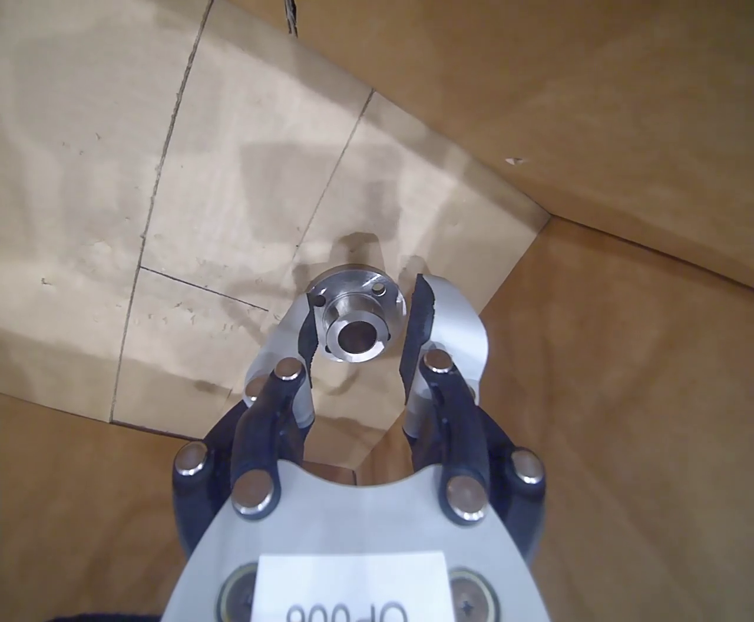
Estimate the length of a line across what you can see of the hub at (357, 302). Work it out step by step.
True span ≈ 4.6 cm
Edge pixels: (349, 264), (370, 359)
Span in pixels = √((370 − 349)² + (359 − 264)²) = 97 px
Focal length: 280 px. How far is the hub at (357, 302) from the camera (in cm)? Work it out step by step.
Distance from the camera = focal length × true span / span in pixels = 280 × 4.6 / 97 = 13.3 cm
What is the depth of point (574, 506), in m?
0.092
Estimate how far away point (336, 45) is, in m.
0.087
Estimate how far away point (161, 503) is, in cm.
14.5
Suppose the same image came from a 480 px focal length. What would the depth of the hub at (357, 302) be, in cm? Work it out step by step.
Distance from the camera = focal length × true span / span in pixels = 480 × 4.6 / 97 = 22.8 cm
